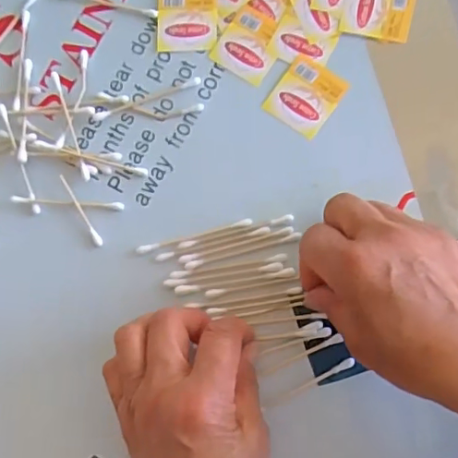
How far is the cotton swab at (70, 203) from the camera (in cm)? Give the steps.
Edges: (9, 200), (124, 206)
Real span ≈ 7.4 cm
Span in pixels = sqrt((124 - 9)^2 + (206 - 200)^2) = 115 px
Focal length ≈ 550 px
Distance = focal length * real span / span in pixels = 550 * 7.4 / 115 = 35.4 cm
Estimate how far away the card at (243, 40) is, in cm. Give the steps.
Edges: (266, 16), (232, 73)
Real span ≈ 4.3 cm
Span in pixels = sqrt((266 - 232)^2 + (73 - 16)^2) = 66 px
Distance = focal length * real span / span in pixels = 550 * 4.3 / 66 = 35.8 cm
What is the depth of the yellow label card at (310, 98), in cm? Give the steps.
Edges: (325, 66), (286, 124)
Real span ≈ 4.4 cm
Span in pixels = sqrt((325 - 286)^2 + (124 - 66)^2) = 70 px
Distance = focal length * real span / span in pixels = 550 * 4.4 / 70 = 34.6 cm
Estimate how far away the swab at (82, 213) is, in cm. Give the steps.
Edges: (59, 177), (101, 246)
Real span ≈ 5.1 cm
Span in pixels = sqrt((101 - 59)^2 + (246 - 177)^2) = 81 px
Distance = focal length * real span / span in pixels = 550 * 5.1 / 81 = 34.6 cm
